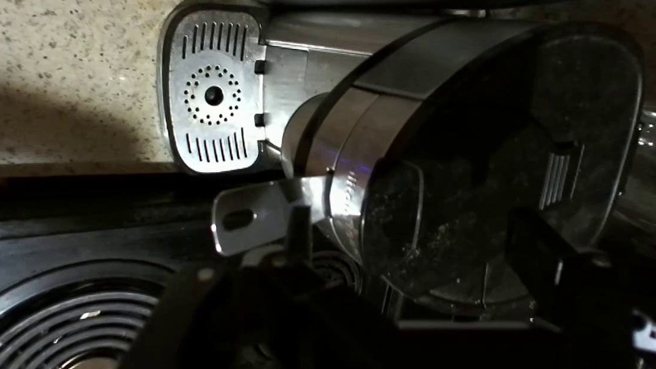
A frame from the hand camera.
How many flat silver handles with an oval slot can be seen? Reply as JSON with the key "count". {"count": 1}
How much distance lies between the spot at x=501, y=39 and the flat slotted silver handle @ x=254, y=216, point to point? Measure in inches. 5 inches
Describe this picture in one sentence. A sideways view shows a black and silver appliance that looks like a coffee maker, on a speckled counter beside a black stove with a coil burner, with dark gripper parts along the bottom edge.
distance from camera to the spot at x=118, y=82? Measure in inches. 15 inches
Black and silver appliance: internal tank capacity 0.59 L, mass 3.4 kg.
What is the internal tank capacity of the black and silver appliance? The internal tank capacity of the appliance is 0.59 L.
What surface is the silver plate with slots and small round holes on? On the speckled beige counter
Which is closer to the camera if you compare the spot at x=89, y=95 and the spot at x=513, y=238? the spot at x=513, y=238
